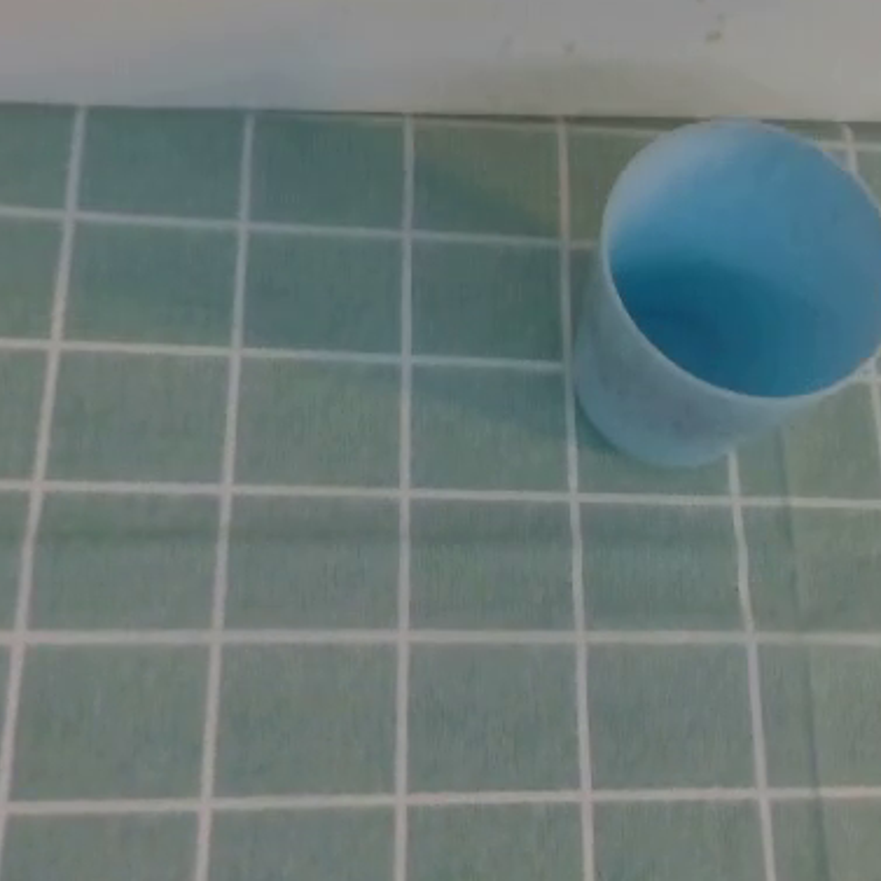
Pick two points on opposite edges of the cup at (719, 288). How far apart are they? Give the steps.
Actual size ~ 8.3 cm
Edges: (640, 153), (791, 411)
Apparent size = sqrt((791 - 640)**2 + (411 - 153)**2) = 299 px
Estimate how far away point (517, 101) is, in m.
0.467
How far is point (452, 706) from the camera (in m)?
0.399
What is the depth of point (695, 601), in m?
0.426
